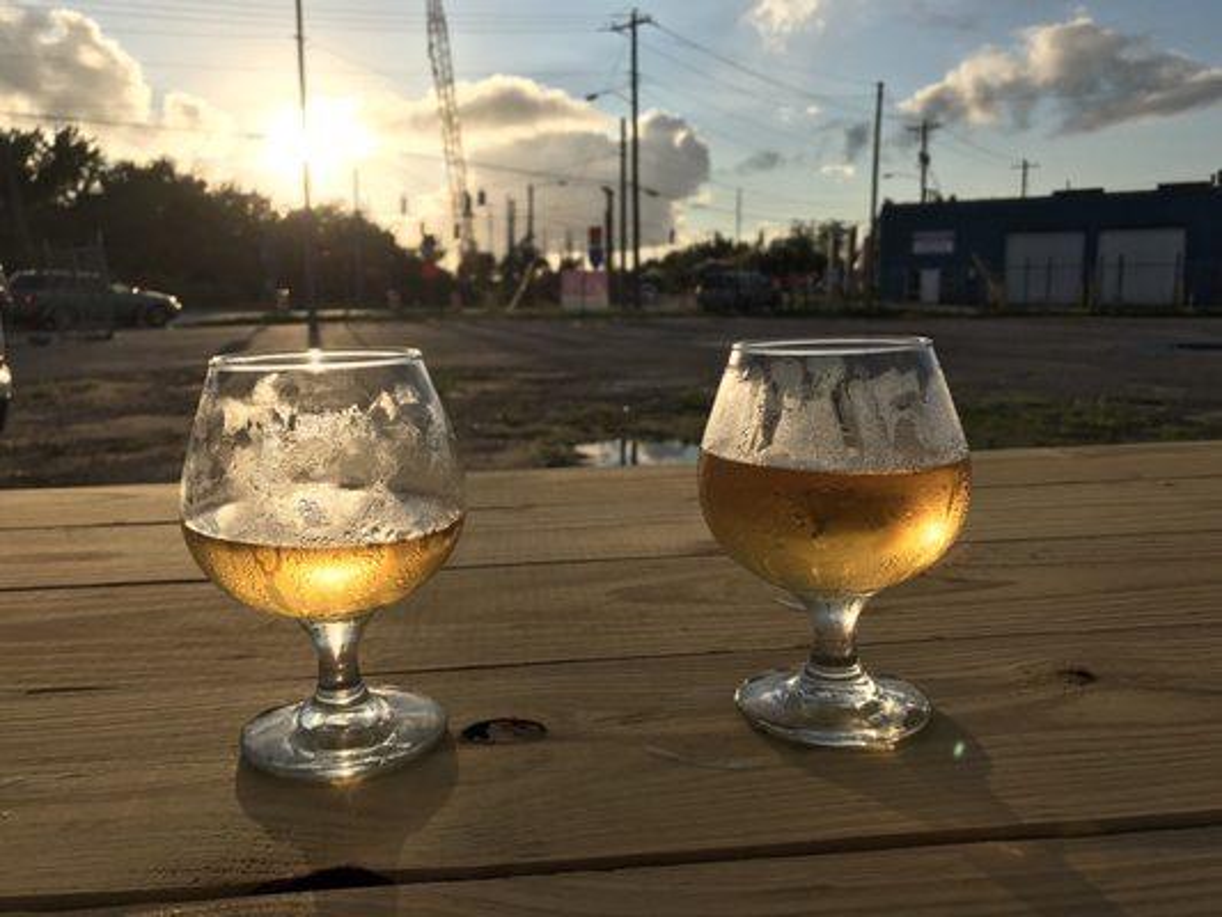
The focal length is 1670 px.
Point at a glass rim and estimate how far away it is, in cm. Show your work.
Pixel: (317, 358)
Edges: (209, 363), (423, 356)
Apparent span = √((423 - 209)² + (363 - 356)²) = 214 px
Real span ≈ 6.4 cm
Distance = focal length × real span / apparent span = 1670 × 6.4 / 214 = 49.9 cm
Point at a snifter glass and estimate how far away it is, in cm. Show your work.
Pixel: (324, 533)
Edges: (310, 354), (347, 776)
Apparent span = √((347 - 310)² + (776 - 354)²) = 424 px
Real span ≈ 12.4 cm
Distance = focal length × real span / apparent span = 1670 × 12.4 / 424 = 48.8 cm
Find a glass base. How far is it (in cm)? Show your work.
Pixel: (342, 734)
Edges: (241, 748), (445, 720)
Apparent span = √((445 - 241)² + (748 - 720)²) = 206 px
Real span ≈ 6.0 cm
Distance = focal length × real span / apparent span = 1670 × 6.0 / 206 = 48.6 cm
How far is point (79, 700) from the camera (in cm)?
52.3
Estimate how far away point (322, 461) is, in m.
0.492
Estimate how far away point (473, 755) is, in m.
0.480
